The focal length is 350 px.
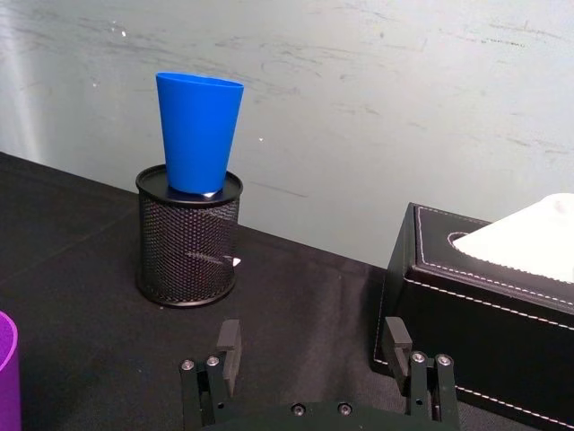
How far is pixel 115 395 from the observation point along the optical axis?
0.214 meters

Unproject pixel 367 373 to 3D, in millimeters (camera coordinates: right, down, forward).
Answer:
(60, 117, 261)

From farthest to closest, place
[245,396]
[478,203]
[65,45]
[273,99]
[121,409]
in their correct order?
[65,45] > [273,99] > [478,203] > [245,396] > [121,409]

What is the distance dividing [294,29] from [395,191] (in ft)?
1.070

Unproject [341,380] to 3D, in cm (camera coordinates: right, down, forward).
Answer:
(3.9, 11.8, 25.3)

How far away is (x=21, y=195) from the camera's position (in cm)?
42.1

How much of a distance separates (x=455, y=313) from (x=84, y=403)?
0.234 metres

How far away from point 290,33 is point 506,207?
0.461 m

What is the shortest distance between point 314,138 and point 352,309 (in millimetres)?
389

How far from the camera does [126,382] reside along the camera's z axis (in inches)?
8.83

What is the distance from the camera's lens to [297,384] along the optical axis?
9.60 inches

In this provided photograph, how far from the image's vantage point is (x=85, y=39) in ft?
2.405

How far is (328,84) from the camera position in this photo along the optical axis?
600 mm

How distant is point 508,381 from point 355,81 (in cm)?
48.5

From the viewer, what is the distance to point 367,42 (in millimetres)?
557

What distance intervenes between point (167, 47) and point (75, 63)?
24.5cm

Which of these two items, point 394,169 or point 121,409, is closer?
point 121,409

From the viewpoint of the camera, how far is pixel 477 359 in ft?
0.770

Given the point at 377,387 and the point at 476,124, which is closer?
the point at 377,387

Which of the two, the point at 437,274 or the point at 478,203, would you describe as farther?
the point at 478,203

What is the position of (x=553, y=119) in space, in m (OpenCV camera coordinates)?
(0.390, -0.140, 0.511)

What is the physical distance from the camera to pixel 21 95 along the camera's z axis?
0.851 meters

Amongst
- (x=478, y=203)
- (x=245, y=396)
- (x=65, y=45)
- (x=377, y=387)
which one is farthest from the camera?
(x=65, y=45)
